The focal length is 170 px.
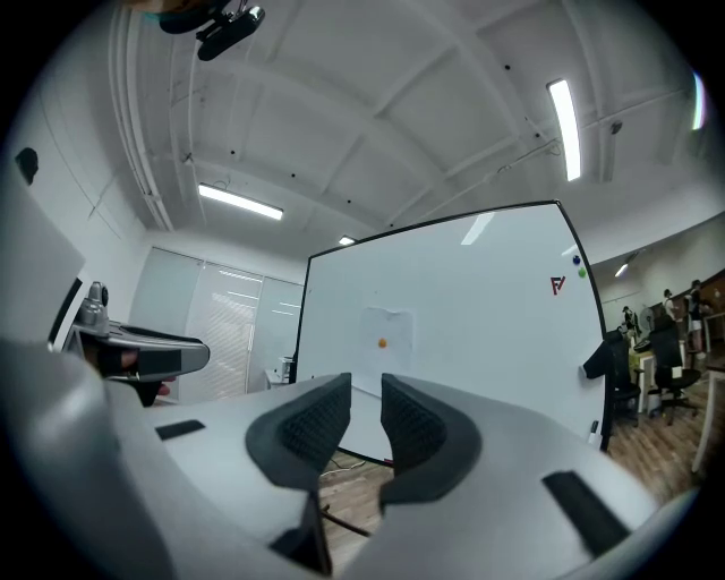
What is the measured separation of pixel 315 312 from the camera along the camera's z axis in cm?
83.0

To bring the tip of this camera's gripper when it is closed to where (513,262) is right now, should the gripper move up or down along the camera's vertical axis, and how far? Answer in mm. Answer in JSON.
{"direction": "up", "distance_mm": 144}

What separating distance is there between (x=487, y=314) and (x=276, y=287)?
3416 millimetres

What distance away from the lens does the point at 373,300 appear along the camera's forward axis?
687mm

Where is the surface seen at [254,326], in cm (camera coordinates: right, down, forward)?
(-198.4, 68.0, 275.1)

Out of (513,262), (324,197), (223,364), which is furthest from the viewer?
(324,197)

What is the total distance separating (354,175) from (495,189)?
2.685 meters

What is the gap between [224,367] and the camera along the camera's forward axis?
2292 millimetres

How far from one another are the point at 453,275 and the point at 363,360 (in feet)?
1.498

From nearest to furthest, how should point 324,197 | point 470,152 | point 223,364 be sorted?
point 470,152
point 223,364
point 324,197

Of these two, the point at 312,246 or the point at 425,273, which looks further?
the point at 312,246

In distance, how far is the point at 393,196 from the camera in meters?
3.109

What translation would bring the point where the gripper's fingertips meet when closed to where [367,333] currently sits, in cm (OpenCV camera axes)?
(2.1, 12.0, 54.5)

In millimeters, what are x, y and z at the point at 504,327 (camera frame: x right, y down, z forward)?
(429, 118, 429)

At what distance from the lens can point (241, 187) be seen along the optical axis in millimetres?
2532

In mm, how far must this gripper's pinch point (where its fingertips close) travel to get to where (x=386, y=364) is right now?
524

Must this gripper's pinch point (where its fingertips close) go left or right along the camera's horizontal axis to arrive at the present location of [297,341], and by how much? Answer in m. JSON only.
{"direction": "left", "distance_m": 0.341}

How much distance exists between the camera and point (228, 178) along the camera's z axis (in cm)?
229.0

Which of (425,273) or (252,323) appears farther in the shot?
(252,323)

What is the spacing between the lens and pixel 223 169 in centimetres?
211.4

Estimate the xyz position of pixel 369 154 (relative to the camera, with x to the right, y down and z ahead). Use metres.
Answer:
(0.092, -2.119, 2.280)

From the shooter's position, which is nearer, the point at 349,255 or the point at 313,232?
the point at 349,255

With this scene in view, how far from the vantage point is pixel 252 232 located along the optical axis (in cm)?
306.7

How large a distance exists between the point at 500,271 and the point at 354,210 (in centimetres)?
340.3

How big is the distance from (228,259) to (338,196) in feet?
8.044

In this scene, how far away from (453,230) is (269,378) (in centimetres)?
268.0

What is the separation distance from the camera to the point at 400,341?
580mm
